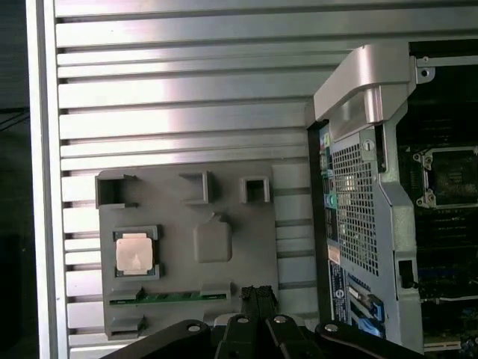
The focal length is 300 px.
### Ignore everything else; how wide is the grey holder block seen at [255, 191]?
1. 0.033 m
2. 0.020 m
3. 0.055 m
1.

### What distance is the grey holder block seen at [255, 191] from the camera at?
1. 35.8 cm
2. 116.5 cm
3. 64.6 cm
1.

